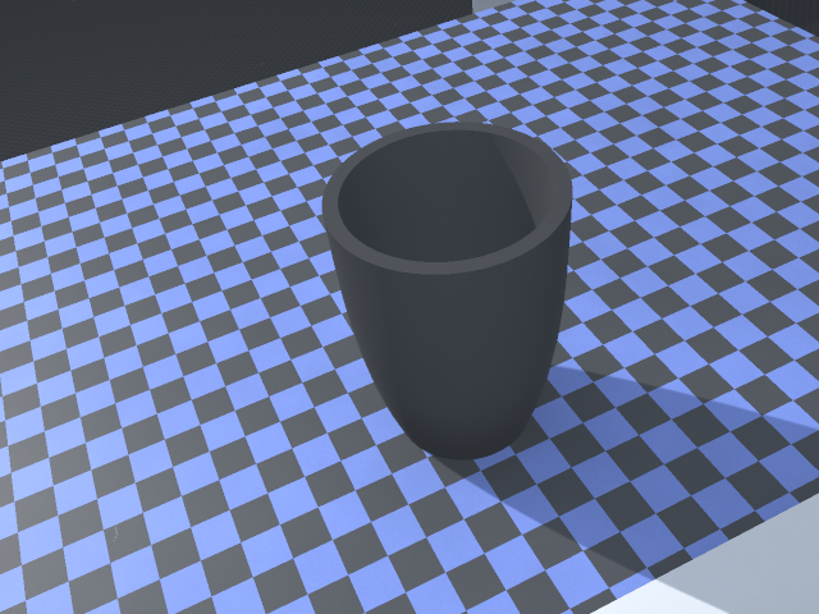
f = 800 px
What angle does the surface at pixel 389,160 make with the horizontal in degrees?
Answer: 90
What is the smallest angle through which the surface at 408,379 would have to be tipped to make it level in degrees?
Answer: 85
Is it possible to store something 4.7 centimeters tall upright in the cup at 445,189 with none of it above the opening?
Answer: yes
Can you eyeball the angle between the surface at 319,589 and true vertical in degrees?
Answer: 90
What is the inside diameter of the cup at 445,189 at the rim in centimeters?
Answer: 6.0
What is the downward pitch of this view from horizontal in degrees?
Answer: 44
